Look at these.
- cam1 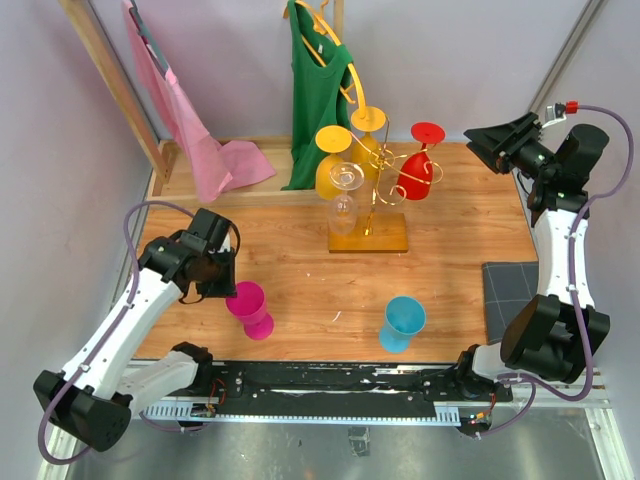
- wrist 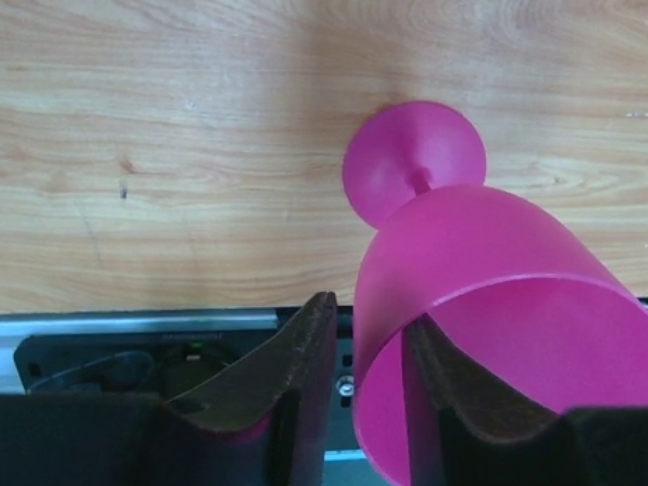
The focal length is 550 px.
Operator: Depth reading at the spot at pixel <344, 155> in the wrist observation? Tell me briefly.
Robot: 27.8 cm from the camera.
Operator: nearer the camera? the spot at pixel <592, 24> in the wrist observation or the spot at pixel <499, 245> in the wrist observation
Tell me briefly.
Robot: The spot at pixel <499, 245> in the wrist observation.
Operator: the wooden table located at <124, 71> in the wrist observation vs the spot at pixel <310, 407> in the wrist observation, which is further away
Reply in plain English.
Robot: The wooden table located at <124, 71> in the wrist observation, by depth.
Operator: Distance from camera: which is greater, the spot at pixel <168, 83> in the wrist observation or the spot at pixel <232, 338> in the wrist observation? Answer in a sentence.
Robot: My answer is the spot at pixel <232, 338> in the wrist observation.
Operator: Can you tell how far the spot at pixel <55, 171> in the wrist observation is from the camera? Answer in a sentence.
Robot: Its depth is about 27.9 cm.
